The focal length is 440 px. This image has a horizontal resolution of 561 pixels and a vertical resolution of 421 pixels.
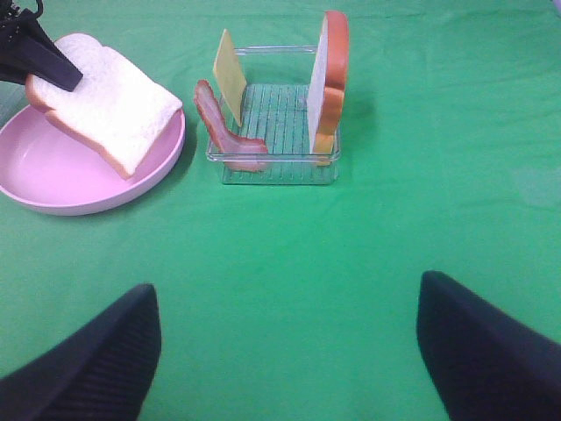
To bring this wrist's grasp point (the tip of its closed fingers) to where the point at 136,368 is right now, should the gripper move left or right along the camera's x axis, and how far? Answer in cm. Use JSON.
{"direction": "left", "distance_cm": 3.8}

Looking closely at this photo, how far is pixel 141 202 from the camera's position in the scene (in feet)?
1.499

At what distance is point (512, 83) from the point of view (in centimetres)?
54.6

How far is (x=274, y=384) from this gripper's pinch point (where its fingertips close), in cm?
24.3

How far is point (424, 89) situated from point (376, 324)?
320mm

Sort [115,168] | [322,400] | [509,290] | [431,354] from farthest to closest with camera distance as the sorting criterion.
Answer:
1. [115,168]
2. [509,290]
3. [322,400]
4. [431,354]

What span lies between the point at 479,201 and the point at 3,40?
455mm

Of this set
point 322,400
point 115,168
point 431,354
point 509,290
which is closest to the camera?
point 431,354

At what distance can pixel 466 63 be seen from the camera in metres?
0.577

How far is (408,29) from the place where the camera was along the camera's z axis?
0.638 m

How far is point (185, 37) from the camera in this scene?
65.6 cm

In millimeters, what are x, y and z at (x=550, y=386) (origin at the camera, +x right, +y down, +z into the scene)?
(41, 29, 67)

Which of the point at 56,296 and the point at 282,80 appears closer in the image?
the point at 56,296

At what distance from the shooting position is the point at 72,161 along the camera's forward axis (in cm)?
49.0

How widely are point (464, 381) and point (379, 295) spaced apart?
0.287 m

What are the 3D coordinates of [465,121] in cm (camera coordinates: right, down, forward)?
(21.3, -8.5, 50.8)

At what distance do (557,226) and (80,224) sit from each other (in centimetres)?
45.9

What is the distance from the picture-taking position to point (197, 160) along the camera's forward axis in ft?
1.612

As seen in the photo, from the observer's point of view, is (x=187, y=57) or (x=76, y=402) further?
(x=187, y=57)

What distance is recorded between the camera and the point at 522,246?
39.8 cm

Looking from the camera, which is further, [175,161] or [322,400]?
[175,161]

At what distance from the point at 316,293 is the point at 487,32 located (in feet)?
1.547

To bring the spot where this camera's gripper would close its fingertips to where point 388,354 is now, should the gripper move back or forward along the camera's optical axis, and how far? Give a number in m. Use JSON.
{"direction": "forward", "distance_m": 0.227}

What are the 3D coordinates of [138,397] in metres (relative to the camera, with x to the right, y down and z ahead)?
(-0.033, 0.047, 0.104)

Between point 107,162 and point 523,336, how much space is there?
44.7 centimetres

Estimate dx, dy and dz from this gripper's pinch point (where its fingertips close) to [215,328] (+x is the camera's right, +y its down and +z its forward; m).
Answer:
(-0.059, 0.072, 0.249)

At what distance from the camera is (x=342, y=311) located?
0.368 metres
